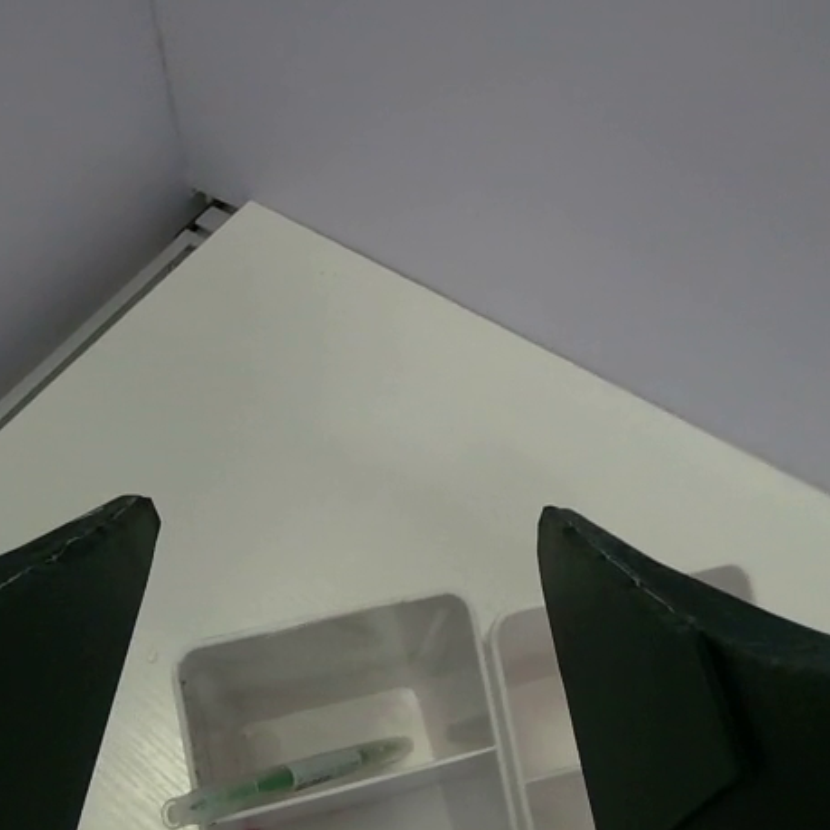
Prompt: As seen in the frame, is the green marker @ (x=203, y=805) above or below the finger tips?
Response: below

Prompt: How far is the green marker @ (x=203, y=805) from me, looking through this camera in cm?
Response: 20.6 centimetres

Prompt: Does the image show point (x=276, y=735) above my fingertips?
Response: no

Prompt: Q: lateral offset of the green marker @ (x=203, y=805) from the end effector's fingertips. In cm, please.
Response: 4.2 centimetres to the left

